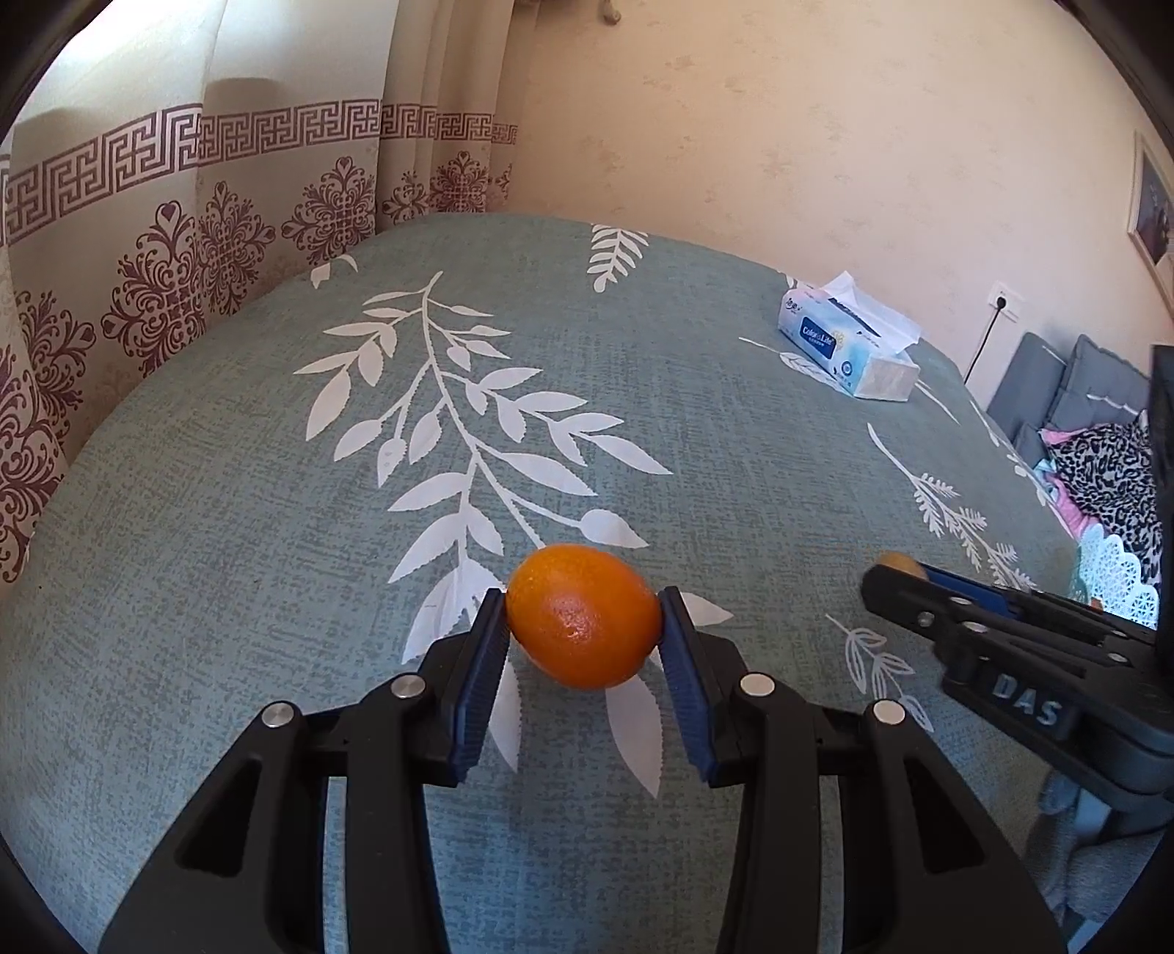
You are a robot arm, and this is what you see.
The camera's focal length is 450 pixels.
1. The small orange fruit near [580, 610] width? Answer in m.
About 0.040 m
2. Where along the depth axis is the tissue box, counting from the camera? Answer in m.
About 0.331 m
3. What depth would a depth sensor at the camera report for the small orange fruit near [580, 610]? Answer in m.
About 0.104 m
